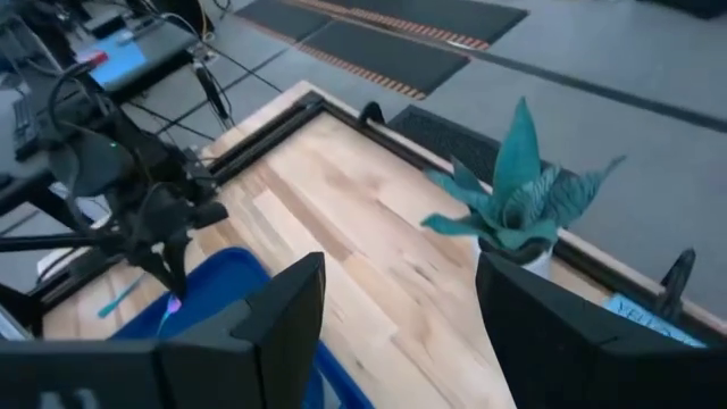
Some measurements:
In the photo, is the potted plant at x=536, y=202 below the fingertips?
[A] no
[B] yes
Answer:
A
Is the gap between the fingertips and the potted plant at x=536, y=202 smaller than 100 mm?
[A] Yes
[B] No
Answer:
B
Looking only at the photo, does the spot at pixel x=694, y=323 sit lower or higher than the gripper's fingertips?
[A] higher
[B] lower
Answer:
B
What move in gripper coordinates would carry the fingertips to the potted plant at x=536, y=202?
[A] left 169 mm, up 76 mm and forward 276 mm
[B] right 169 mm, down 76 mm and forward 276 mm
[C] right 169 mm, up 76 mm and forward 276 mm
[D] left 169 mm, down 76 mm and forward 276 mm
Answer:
B
